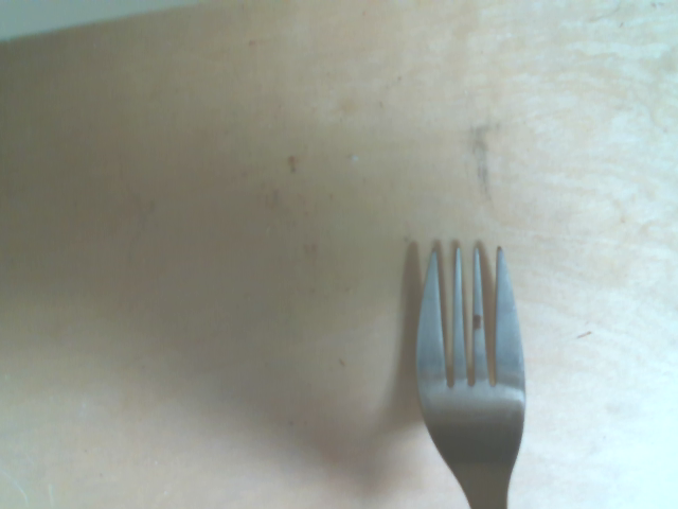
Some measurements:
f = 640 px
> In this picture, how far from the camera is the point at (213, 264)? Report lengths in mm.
175 mm
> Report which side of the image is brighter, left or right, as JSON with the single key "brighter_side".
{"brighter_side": "right"}
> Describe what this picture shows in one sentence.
A metal fork with four tines lies on a pale, wood-grained surface with a few dark marks, casting a soft shadow to its left.
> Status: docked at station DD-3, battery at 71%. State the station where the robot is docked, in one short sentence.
The robot is docked at station DD-3.
